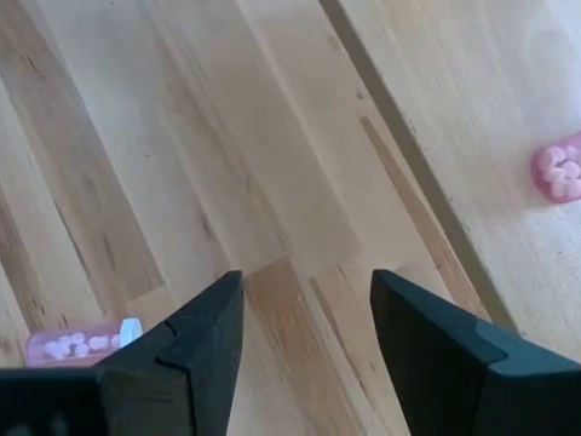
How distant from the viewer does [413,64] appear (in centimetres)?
14.6

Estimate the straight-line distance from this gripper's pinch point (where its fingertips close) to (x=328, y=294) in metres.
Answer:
0.171

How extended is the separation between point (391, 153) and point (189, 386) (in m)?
0.270

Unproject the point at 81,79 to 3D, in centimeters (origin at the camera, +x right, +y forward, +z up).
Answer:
(-14.8, 27.0, 9.8)

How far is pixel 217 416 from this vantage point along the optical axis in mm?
75

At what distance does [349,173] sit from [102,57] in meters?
0.197

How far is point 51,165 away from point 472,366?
279 millimetres

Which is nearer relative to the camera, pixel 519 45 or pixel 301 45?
pixel 519 45

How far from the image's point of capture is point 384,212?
0.959 feet

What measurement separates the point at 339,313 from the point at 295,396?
6.3 cm

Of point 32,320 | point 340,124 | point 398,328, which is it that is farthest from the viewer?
point 340,124

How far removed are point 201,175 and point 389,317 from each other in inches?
8.14

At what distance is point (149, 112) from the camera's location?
10.82 inches

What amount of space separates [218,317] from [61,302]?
0.220 metres

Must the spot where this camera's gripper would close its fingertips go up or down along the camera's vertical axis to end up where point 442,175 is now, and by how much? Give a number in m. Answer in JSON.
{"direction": "up", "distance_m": 0.034}

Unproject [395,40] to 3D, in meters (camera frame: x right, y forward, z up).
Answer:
(0.039, 0.146, 0.066)

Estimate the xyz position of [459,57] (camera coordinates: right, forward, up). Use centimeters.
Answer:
(6.4, 15.0, 6.1)

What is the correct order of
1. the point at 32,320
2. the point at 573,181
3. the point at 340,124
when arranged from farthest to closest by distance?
1. the point at 340,124
2. the point at 32,320
3. the point at 573,181

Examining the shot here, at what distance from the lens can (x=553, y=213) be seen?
0.146 meters

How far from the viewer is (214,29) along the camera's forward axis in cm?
29.3

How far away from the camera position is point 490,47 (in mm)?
153

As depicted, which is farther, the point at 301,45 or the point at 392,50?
the point at 301,45

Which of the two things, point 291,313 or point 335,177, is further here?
point 335,177

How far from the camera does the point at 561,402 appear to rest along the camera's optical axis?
0.152ft

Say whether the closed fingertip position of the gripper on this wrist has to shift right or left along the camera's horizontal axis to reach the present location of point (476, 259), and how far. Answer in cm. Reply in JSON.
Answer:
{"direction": "right", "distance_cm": 5.9}

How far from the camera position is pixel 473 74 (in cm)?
15.0

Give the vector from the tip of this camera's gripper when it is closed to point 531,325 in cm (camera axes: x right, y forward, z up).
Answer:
(7.7, 2.8, -1.9)
